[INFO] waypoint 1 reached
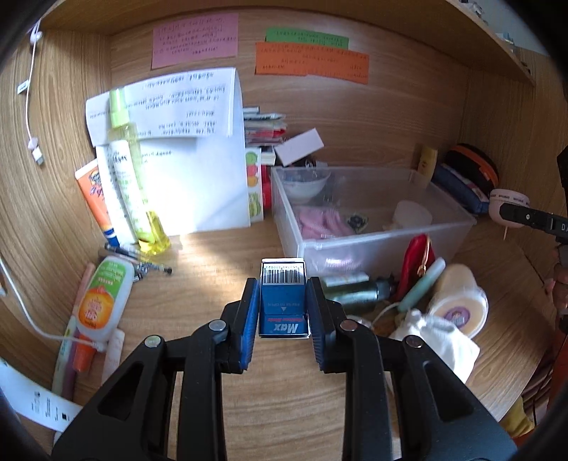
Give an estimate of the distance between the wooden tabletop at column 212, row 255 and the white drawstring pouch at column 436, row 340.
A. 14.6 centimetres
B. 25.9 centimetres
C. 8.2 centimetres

B

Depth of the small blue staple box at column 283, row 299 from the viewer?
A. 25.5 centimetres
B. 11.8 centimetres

B

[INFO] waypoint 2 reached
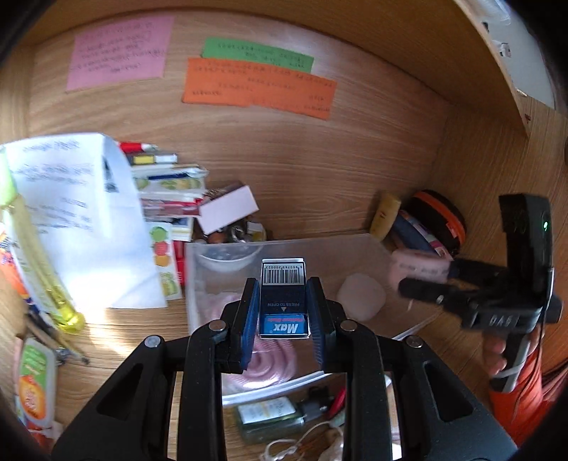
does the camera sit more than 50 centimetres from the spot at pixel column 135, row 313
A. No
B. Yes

A

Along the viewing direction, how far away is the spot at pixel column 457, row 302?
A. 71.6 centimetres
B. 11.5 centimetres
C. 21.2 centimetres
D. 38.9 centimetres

B

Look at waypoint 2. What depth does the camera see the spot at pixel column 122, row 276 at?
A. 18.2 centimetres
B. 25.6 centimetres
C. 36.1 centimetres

A

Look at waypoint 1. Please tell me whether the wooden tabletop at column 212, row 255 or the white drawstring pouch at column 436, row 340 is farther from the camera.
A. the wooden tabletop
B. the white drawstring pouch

A

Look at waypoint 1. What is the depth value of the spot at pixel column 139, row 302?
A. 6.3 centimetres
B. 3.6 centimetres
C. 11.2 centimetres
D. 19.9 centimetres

D

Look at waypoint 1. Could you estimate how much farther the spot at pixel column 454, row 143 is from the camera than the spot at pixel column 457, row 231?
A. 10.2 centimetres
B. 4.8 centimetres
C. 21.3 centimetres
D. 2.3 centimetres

C

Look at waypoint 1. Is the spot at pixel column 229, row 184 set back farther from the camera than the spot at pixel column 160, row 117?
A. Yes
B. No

A

